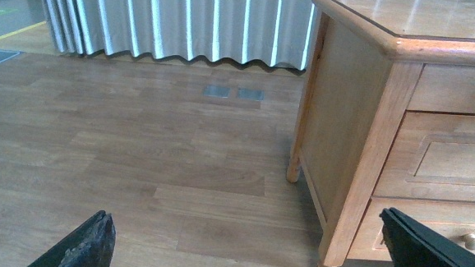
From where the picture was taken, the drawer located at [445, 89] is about 15.7 inches away.
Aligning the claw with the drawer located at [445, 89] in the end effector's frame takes 10.9 inches to the right and 2.4 inches down.
